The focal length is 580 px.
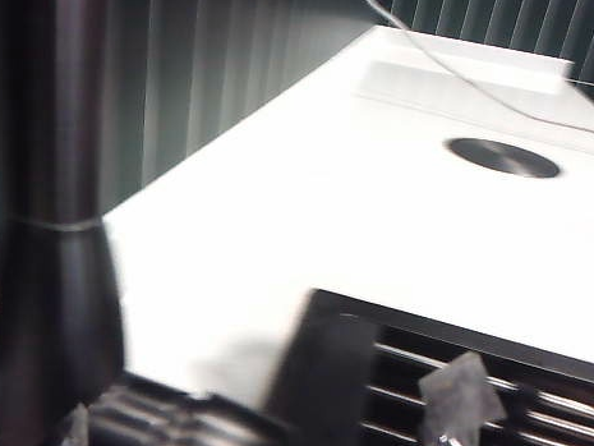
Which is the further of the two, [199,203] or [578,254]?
[578,254]

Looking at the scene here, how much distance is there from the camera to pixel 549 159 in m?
0.878

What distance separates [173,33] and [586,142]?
34.28 inches

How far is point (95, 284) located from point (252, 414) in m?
0.060

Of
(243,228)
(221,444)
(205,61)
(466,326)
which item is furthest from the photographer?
(243,228)

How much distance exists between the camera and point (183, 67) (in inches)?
16.28

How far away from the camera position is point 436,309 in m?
0.428

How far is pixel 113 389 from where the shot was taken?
17.2 cm

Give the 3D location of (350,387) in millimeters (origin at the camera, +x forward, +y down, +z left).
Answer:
(322, 91, -30)

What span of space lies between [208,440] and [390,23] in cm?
185.0

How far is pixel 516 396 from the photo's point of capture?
0.364 metres

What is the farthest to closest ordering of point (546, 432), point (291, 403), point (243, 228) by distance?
point (243, 228) > point (546, 432) > point (291, 403)

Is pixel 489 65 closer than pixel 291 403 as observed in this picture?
No

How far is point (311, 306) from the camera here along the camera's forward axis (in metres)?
0.396

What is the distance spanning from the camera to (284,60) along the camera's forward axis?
27.83 inches

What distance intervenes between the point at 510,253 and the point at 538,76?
1.310 meters

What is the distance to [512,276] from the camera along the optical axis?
0.497m

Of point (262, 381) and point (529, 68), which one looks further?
point (529, 68)

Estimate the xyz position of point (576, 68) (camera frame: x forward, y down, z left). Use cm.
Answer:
(178.6, -47.7, -86.3)

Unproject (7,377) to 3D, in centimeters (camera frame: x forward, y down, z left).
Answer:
(16.0, 4.2, 7.9)

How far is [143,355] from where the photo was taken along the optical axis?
327 mm

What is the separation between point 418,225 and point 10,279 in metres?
0.455

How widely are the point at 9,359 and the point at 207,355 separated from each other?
0.185 meters
